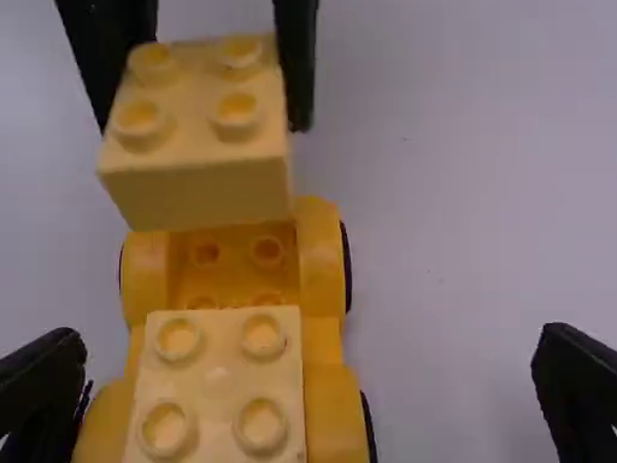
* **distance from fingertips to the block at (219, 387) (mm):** 19
